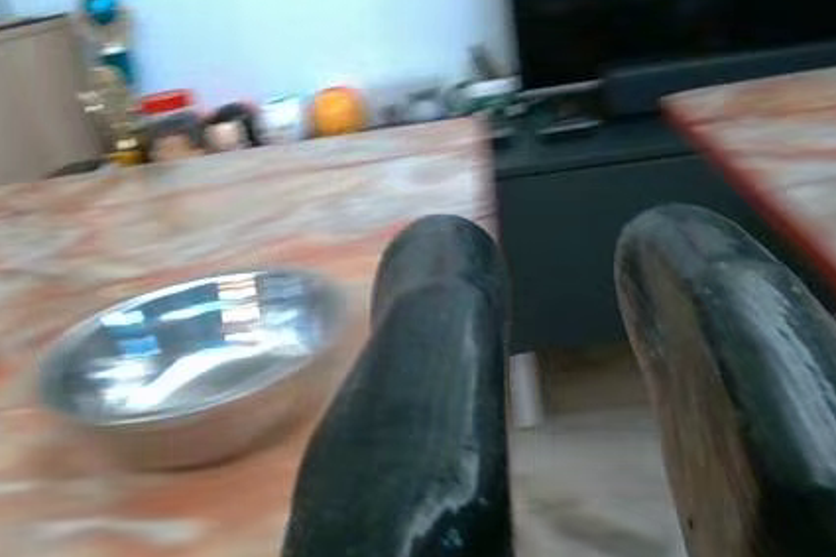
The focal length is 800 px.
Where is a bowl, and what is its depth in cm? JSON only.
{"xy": [189, 365], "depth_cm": 39.0}
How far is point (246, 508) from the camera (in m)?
0.307
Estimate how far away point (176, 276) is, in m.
0.554
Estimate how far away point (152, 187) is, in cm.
80.8
